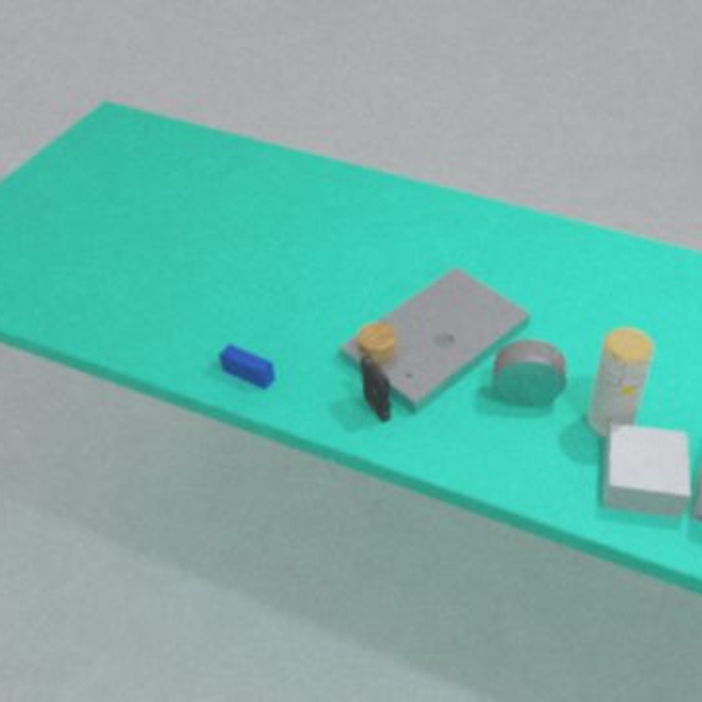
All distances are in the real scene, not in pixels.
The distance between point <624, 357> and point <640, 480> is 13 centimetres.
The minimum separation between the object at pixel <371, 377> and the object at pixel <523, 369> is 12 centimetres.
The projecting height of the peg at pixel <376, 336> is 2 centimetres.
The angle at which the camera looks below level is 46 deg.
